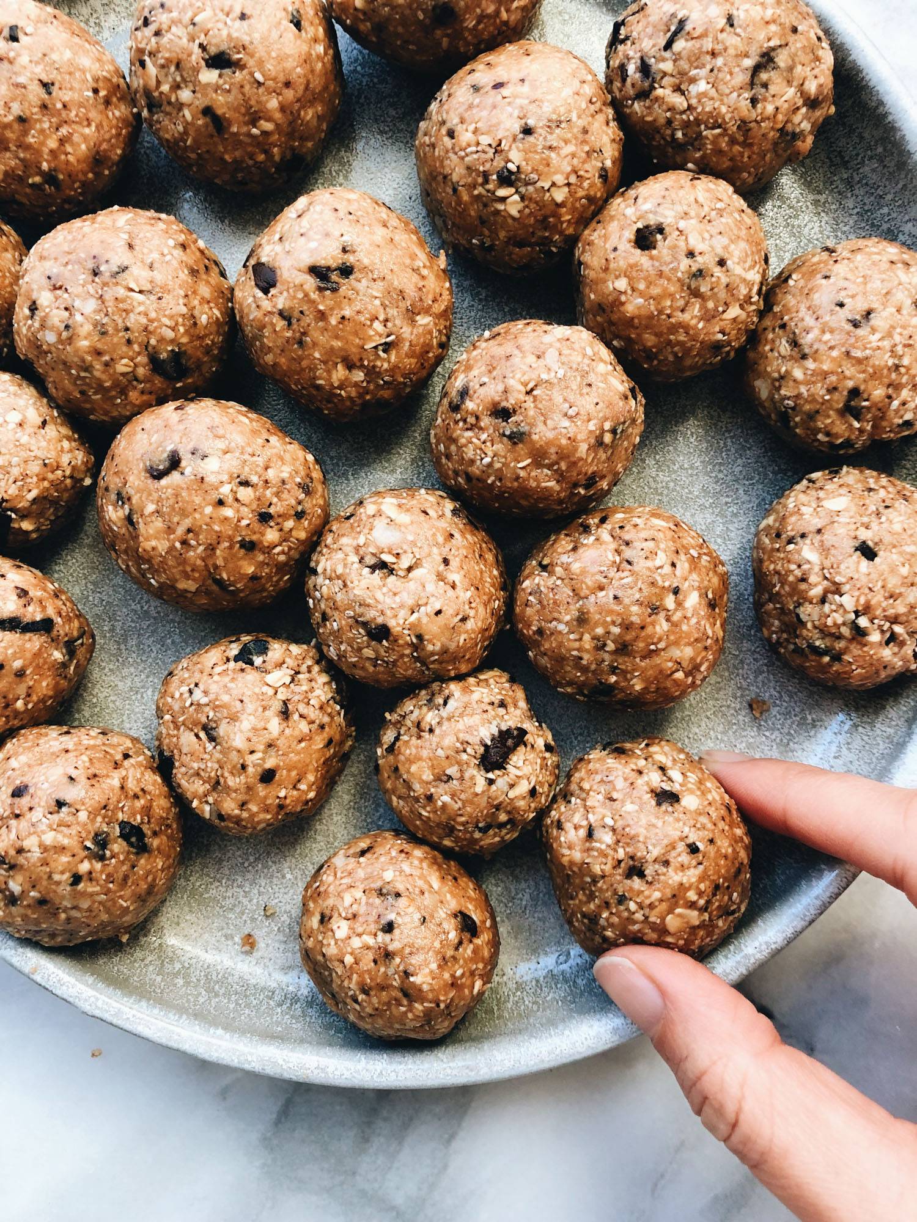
> Is the energy ball at (345,304)'s width under 0.09 meters?
yep
> the depth at the energy ball at (345,304)?
0.180 meters
